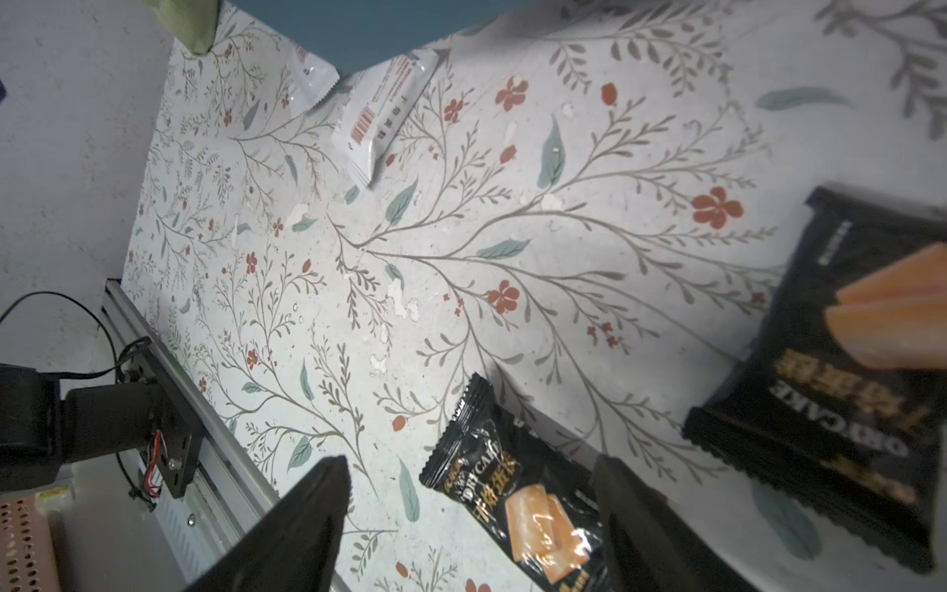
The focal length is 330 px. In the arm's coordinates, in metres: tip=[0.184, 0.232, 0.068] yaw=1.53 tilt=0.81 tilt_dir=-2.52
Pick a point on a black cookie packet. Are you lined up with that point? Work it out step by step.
Black cookie packet: pixel (524, 490)
Where the gripper would land, going straight down: (534, 439)
Error right in the image ≈ -0.002 m
Error up in the image ≈ -0.017 m
Image right, in the arm's axes = (cos(yaw), sin(yaw)) = (cos(1.53), sin(1.53)) = (0.041, 0.999)
Image up, in the arm's axes = (-sin(yaw), cos(yaw)) = (-0.999, 0.041)
Move = error right * image right + error up * image up = -0.002 * (0.041, 0.999) + (-0.017) * (-0.999, 0.041) = (0.017, -0.003) m
Goal = tip + move = (0.184, 0.232) + (0.017, -0.003) = (0.201, 0.229) m
Distance to move = sqrt(0.017^2 + (-0.003)^2) = 0.017 m
Lined up (within 0.02 m)? 0.017 < 0.02, so yes
